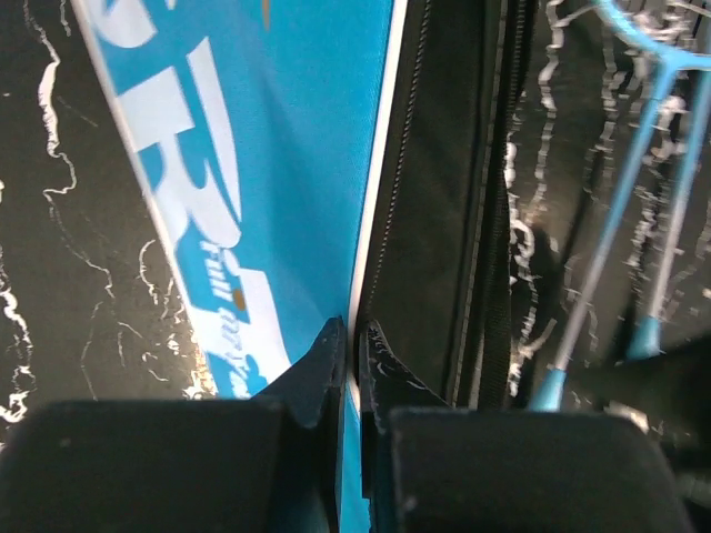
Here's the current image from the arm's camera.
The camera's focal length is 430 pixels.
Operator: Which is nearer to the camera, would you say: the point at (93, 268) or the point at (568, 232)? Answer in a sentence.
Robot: Measured from the camera, the closer of the point at (93, 268) and the point at (568, 232) is the point at (93, 268).
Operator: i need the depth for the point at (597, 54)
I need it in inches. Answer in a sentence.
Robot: Measured from the camera, the point at (597, 54) is 10.6 inches away.
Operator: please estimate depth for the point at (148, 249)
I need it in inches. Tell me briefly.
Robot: The depth of the point at (148, 249) is 10.1 inches.
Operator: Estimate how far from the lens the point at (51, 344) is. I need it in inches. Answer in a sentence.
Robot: The point at (51, 344) lies at roughly 10.3 inches from the camera.
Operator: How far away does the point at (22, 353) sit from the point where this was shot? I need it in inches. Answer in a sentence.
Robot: From where the picture was taken, the point at (22, 353) is about 10.2 inches away.
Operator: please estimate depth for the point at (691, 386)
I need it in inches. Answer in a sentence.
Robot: The camera sees the point at (691, 386) at a depth of 9.2 inches.
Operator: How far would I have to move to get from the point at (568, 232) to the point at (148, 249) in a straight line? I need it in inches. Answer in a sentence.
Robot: The point at (148, 249) lies at a distance from the point at (568, 232) of about 10.8 inches.
